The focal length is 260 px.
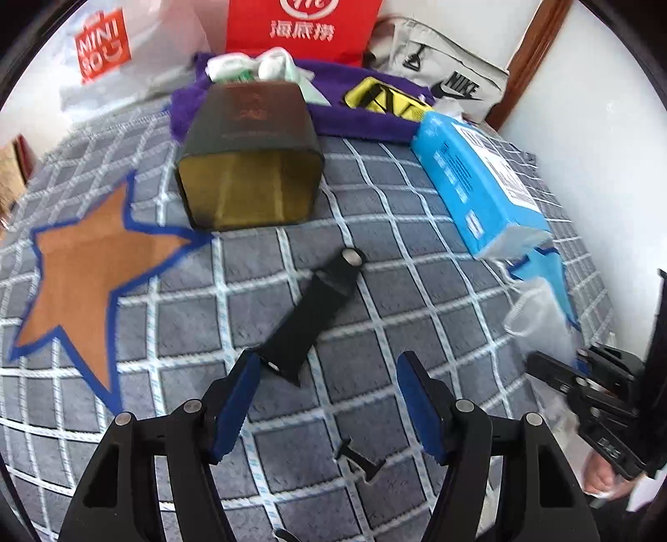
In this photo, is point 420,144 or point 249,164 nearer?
point 249,164

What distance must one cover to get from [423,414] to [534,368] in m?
0.12

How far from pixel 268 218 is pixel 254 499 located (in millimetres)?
163

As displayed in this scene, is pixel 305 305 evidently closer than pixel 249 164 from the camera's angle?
No

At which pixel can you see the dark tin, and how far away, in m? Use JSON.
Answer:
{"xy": [250, 154], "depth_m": 0.108}

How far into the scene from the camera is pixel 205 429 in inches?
2.56

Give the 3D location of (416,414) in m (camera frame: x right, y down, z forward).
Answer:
(0.033, 0.047, 0.085)

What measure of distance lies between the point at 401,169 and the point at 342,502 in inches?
10.63

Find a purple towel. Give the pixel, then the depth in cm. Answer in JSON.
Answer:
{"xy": [358, 119], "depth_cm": 20.9}

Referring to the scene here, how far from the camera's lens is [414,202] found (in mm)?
207

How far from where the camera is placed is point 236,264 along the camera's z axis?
14.5 centimetres

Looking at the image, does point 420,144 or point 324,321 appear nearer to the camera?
point 324,321

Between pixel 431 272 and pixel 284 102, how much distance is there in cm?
15.8

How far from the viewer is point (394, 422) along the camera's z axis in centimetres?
12.5

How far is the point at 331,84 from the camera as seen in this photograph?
0.972ft

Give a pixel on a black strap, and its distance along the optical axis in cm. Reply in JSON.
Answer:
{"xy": [312, 321], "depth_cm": 13.7}

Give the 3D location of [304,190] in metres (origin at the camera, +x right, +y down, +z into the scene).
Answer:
(-0.014, -0.057, 0.140)

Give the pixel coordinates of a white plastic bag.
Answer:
[100, 54]

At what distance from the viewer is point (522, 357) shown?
6.48 inches

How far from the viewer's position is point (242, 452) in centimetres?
10.1

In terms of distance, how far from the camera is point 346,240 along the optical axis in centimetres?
17.0
